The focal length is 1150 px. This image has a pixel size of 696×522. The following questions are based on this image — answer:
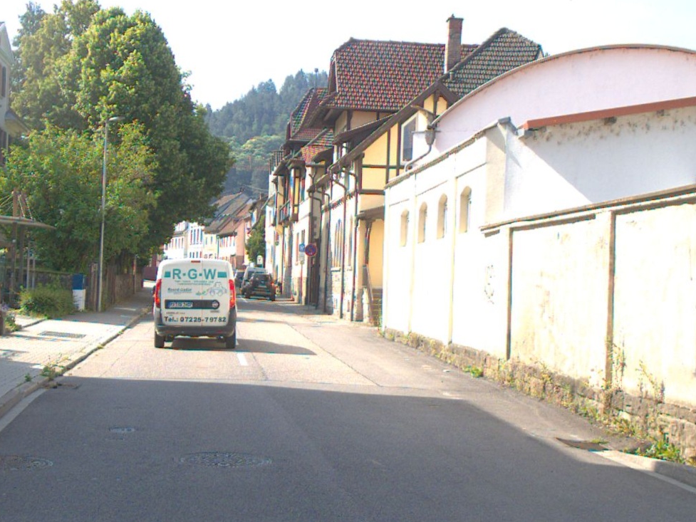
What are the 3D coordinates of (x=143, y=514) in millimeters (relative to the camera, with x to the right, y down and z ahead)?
(-1349, 1601, 7491)

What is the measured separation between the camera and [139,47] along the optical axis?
5421 centimetres

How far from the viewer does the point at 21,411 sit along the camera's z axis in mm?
12650

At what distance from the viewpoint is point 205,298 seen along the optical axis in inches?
925

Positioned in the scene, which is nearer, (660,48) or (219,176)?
(660,48)

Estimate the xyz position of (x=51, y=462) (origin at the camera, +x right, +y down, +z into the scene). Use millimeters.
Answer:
(-2450, 1593, 9320)

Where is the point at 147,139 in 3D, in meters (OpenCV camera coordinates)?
(-9.35, -5.40, 53.18)

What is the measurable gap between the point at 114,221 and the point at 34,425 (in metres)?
28.8

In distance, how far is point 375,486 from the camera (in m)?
8.85

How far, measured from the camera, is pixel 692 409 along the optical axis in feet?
37.5

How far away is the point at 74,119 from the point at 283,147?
64.6 feet

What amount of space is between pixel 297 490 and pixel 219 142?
165 ft

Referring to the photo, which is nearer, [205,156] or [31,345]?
[31,345]

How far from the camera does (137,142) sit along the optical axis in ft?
165

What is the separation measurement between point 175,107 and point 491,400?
41112 millimetres

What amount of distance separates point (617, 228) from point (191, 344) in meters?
13.9

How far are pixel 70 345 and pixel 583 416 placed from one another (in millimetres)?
11821

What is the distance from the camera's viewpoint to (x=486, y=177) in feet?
66.3

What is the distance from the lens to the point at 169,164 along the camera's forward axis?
52.6 metres

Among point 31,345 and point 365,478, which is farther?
point 31,345

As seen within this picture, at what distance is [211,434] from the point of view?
11.2 m

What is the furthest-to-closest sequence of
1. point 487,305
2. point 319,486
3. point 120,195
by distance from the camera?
point 120,195
point 487,305
point 319,486

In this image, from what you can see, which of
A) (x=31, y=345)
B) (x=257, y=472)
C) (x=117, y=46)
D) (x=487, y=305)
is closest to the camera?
(x=257, y=472)
